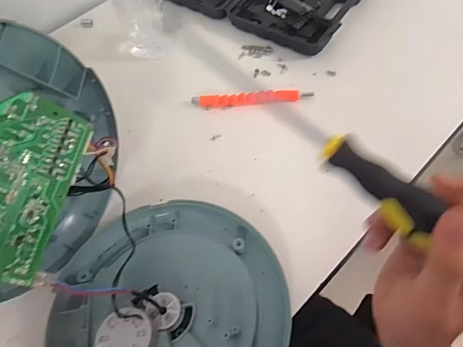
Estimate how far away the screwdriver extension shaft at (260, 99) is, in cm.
51.6
